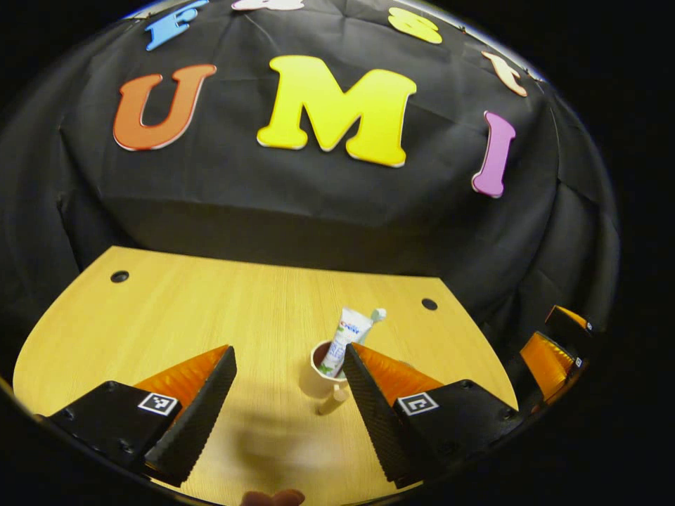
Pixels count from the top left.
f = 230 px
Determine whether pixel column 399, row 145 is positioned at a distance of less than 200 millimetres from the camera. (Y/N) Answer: N
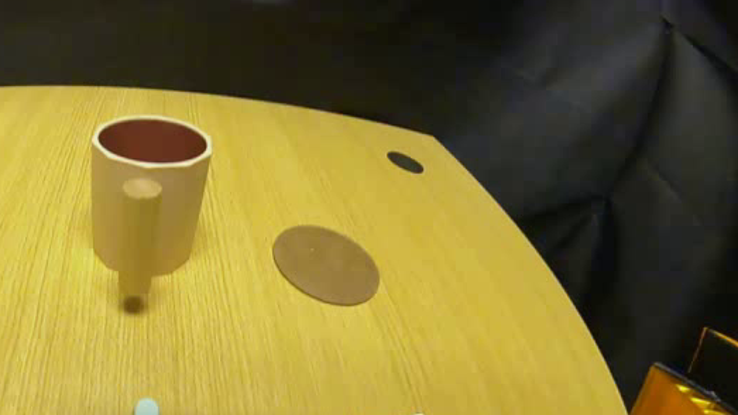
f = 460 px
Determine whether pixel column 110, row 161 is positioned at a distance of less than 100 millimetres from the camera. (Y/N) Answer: N
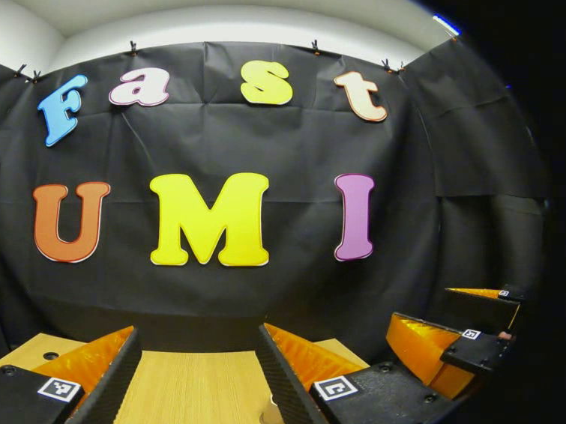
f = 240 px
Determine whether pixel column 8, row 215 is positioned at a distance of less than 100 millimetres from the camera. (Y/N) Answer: N
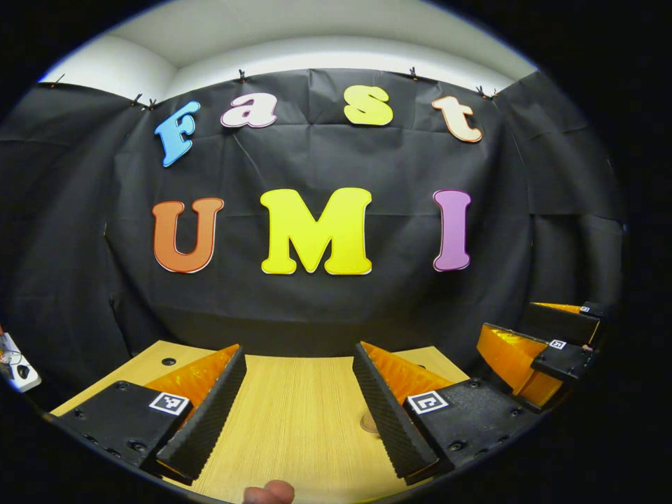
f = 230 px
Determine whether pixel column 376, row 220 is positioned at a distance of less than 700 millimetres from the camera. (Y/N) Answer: Y
